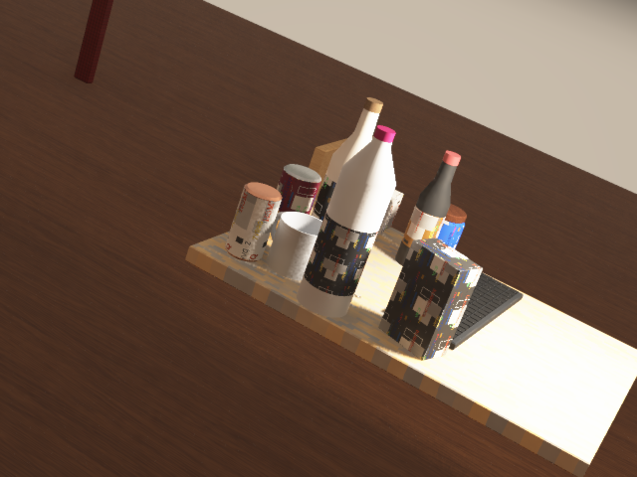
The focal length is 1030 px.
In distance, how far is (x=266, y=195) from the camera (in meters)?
1.694

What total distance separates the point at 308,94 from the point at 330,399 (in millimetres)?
3158

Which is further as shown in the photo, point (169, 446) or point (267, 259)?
point (169, 446)

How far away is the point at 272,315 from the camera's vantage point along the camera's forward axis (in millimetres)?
3107

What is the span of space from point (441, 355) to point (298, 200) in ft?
1.395

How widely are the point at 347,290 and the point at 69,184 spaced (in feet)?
6.862

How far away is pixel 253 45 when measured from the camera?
635.0cm

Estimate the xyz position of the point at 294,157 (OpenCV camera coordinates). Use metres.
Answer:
(-0.109, -0.361, 4.579)

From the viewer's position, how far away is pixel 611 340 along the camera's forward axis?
6.393 ft

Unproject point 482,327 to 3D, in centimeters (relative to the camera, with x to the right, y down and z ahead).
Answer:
(28.5, 15.5, 178.9)

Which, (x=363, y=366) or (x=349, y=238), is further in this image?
(x=363, y=366)

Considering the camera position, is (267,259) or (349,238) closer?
(349,238)

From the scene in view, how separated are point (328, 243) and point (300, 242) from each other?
11.1 cm

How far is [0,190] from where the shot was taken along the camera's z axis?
3.284 m

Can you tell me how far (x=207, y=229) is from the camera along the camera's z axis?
3.541 metres

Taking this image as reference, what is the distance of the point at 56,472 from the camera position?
7.009ft

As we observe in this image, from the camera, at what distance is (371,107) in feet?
5.730

